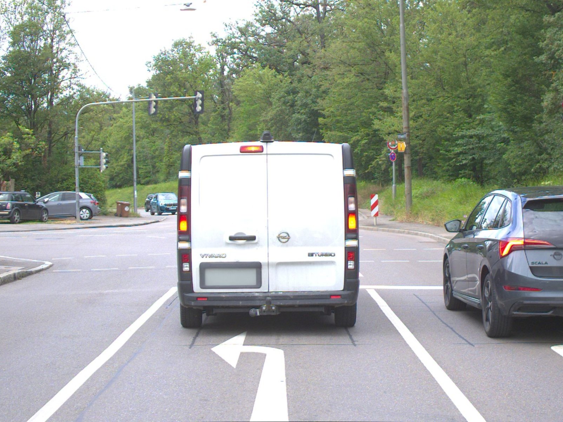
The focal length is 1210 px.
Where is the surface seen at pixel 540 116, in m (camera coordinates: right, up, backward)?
(8.49, 3.06, -39.45)

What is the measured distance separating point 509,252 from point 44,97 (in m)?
66.0

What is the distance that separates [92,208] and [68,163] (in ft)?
38.3

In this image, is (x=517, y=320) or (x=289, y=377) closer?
(x=289, y=377)

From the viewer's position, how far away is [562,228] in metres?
11.1

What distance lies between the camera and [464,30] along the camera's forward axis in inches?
1959

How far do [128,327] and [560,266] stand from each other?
4.63 meters

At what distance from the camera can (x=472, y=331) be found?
41.0 ft

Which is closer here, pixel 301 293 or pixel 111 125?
pixel 301 293

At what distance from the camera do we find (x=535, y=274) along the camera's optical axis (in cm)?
1087

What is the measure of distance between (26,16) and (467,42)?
37.1m

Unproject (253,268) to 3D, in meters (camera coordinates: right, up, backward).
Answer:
(-0.28, -0.57, -11.89)

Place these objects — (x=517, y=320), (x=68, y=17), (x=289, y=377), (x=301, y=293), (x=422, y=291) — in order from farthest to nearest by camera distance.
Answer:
(x=68, y=17) > (x=422, y=291) > (x=301, y=293) > (x=517, y=320) > (x=289, y=377)

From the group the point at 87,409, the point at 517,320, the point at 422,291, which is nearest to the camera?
the point at 87,409

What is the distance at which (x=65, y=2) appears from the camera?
7324cm

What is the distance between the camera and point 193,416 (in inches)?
312

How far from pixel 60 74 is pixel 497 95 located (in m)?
34.1

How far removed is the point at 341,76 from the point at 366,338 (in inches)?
2650

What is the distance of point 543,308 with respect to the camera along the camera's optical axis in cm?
1085

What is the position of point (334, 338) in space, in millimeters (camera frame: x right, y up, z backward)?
(518, -1248, -11883)

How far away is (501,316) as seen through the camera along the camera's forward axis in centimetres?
1163

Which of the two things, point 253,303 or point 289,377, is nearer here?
point 289,377

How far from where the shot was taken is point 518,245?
11057 millimetres
